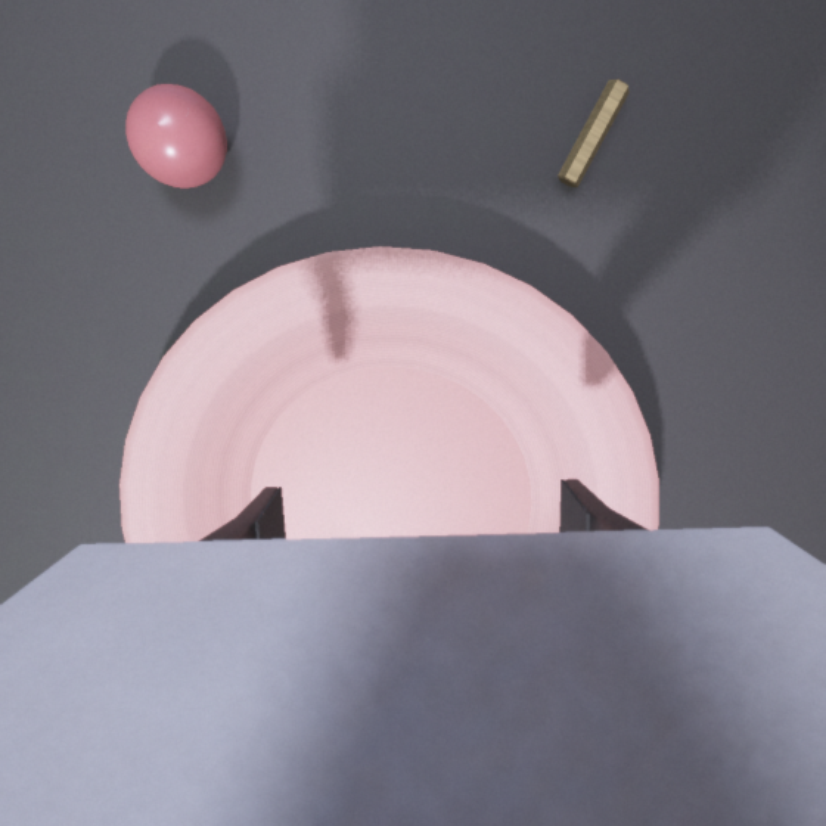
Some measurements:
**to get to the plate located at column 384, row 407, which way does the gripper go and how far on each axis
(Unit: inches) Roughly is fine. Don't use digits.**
One inch to the left, one inch up, three inches forward.

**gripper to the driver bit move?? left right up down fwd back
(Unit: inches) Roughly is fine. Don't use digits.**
Two inches to the right, five inches up, two inches forward.

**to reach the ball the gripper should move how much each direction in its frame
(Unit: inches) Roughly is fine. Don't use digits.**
Three inches to the left, four inches up, two inches forward.

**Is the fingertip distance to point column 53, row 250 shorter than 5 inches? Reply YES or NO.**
NO.

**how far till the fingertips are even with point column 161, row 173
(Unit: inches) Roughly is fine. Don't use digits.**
Two inches.

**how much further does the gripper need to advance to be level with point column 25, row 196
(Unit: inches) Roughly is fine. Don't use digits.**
Three inches.

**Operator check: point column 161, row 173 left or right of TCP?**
Left.

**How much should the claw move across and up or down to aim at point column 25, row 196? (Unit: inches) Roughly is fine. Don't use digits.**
Six inches to the left, four inches up.

